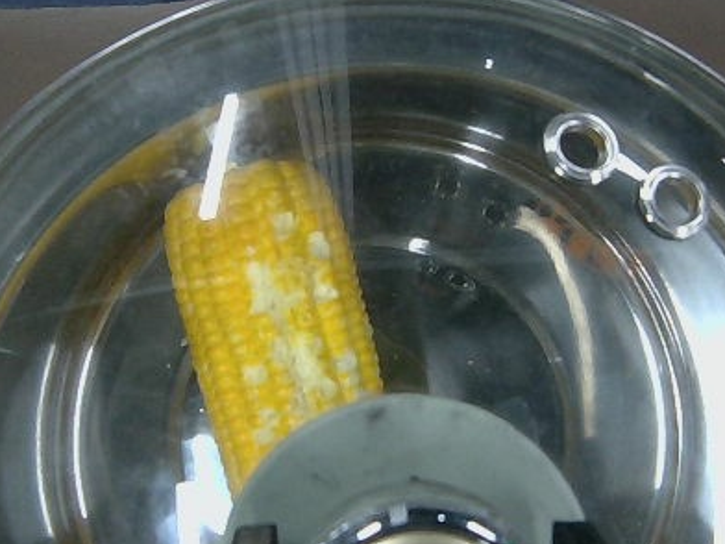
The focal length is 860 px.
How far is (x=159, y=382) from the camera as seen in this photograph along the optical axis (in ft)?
0.876

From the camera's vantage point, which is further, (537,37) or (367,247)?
(367,247)

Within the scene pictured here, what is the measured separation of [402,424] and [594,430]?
0.461ft

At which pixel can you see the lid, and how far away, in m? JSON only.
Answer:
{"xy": [716, 370], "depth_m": 0.241}

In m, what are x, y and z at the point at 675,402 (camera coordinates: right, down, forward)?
(0.093, 0.039, 0.258)

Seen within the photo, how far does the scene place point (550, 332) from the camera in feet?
0.909

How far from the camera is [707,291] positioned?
0.760ft

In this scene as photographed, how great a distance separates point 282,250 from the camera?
224 millimetres

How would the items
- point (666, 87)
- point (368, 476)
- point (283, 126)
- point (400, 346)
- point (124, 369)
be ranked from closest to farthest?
1. point (368, 476)
2. point (666, 87)
3. point (283, 126)
4. point (124, 369)
5. point (400, 346)

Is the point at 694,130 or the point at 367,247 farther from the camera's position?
the point at 367,247

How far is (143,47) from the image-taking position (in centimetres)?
18.8

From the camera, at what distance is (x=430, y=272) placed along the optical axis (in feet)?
0.919

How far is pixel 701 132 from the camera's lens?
20.0 cm

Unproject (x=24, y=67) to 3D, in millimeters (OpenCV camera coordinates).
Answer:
(-125, -76, 317)

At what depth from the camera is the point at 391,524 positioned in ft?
0.437

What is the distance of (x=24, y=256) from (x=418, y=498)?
11.0cm

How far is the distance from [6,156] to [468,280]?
0.149 meters

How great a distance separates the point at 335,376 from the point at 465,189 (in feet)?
0.240
